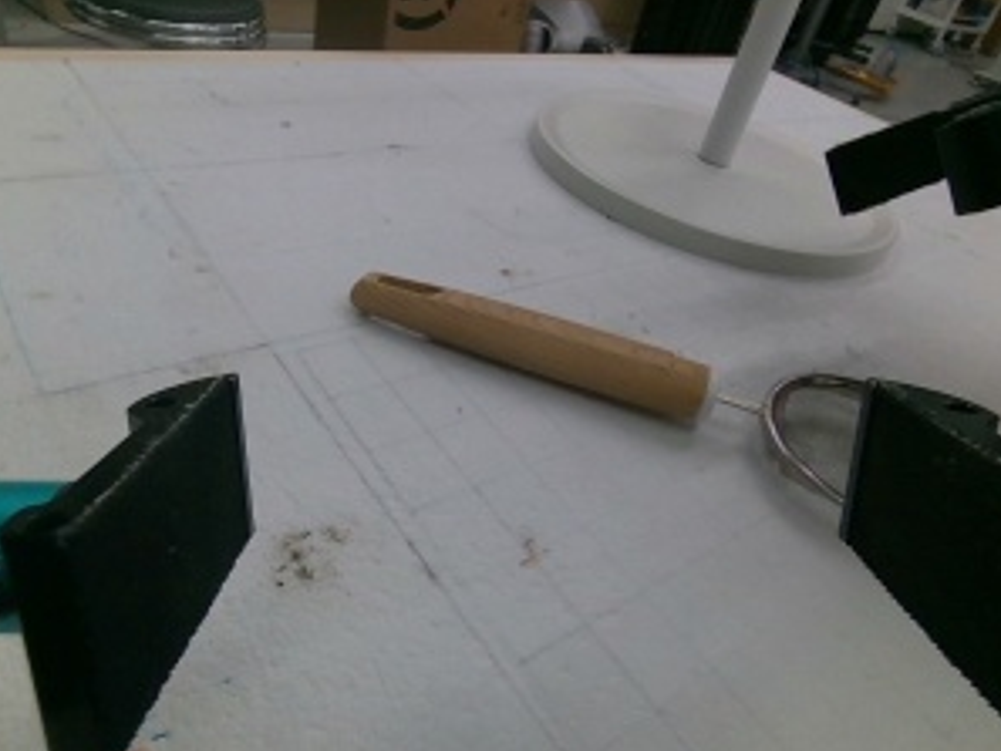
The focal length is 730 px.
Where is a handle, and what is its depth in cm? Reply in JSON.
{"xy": [561, 351], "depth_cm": 23.7}
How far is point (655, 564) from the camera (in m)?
0.195
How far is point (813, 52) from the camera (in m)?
3.126
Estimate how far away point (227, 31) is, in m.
1.154
